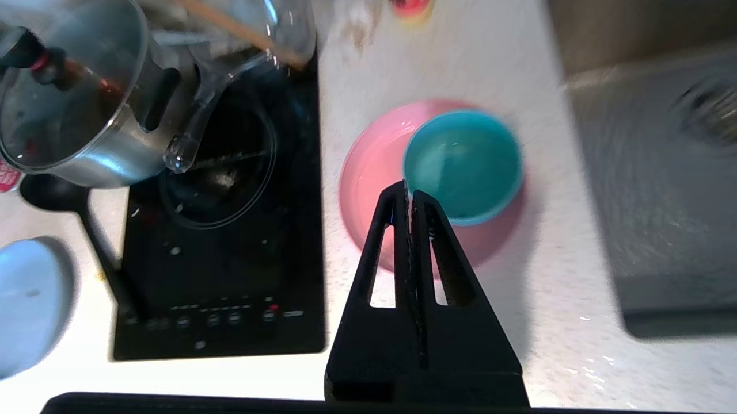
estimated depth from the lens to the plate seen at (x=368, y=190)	43 centimeters
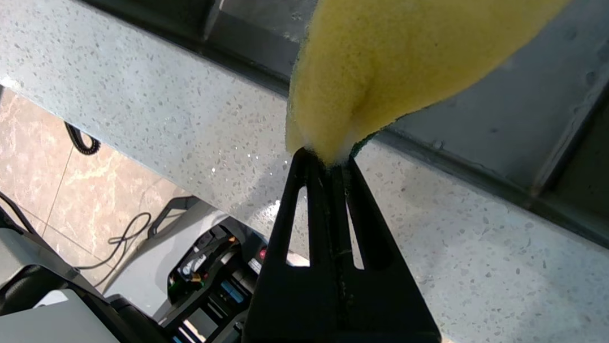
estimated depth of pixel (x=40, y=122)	168 centimeters
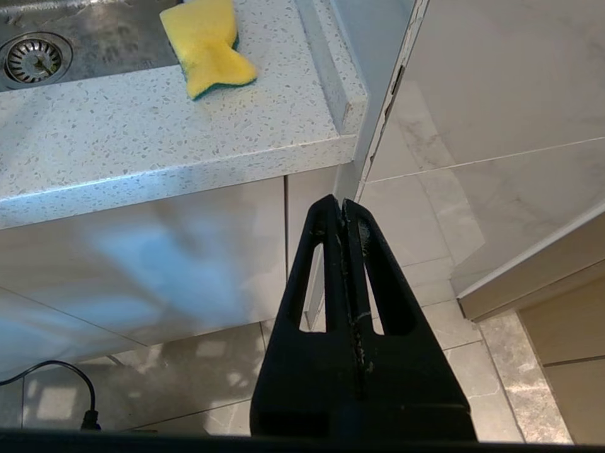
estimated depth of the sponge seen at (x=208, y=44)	34 centimeters
